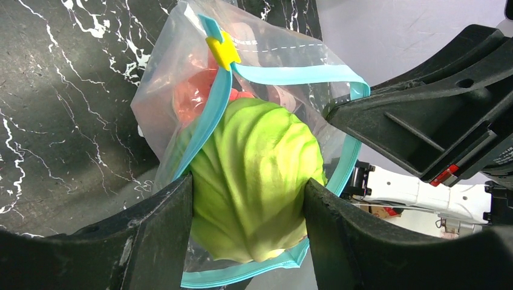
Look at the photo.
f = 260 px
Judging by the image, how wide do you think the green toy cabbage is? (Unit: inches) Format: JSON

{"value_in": 2.4}

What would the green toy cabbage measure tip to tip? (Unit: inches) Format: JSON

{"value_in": 3.4}

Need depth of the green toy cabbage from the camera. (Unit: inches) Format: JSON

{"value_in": 4.9}

